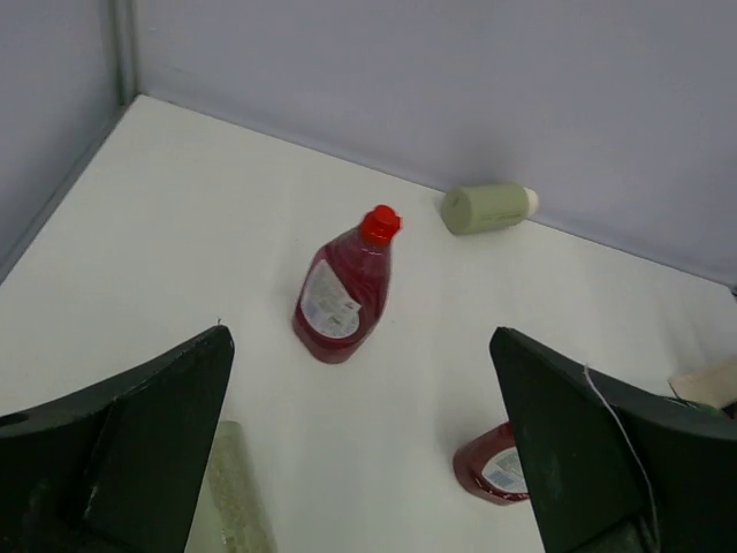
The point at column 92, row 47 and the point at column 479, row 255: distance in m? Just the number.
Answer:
0.573
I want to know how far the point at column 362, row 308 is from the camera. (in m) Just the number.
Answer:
0.411
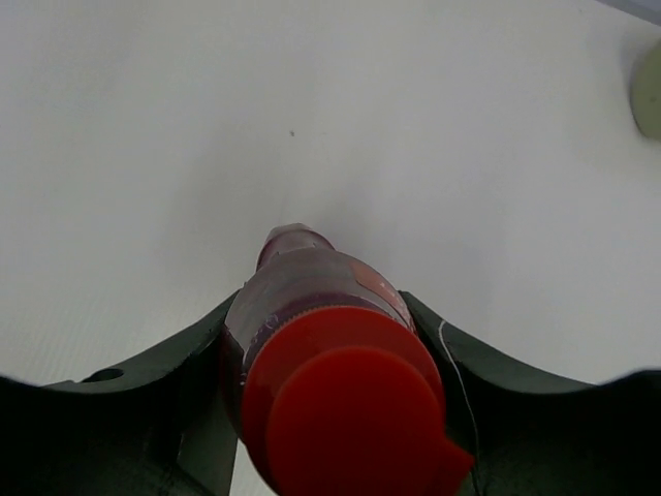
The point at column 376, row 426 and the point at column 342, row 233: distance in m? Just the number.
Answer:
0.199
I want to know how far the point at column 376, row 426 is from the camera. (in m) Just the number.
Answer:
0.061
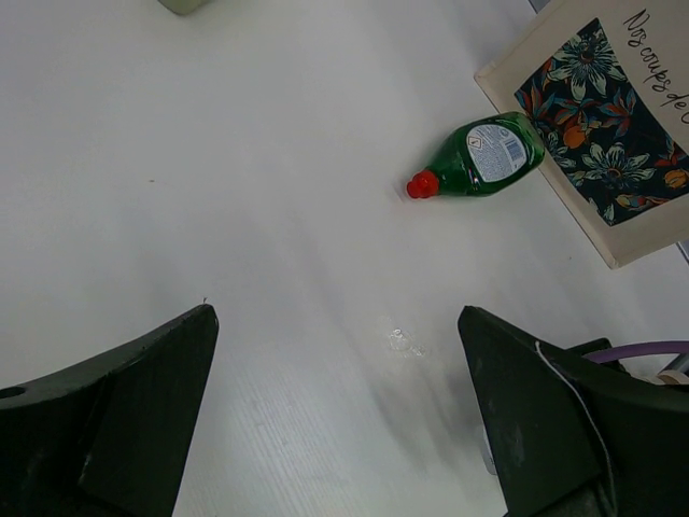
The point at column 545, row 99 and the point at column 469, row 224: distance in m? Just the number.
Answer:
0.207
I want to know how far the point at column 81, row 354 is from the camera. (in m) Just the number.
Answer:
0.320
